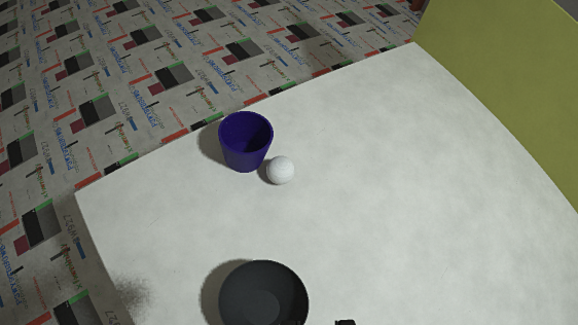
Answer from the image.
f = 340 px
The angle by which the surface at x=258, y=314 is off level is 0°.
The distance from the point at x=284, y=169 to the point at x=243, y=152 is 65 mm.
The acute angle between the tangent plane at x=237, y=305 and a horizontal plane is 41°.
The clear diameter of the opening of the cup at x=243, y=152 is 72 mm.
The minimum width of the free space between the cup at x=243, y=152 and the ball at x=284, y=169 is 9 mm.
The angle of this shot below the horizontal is 56°.
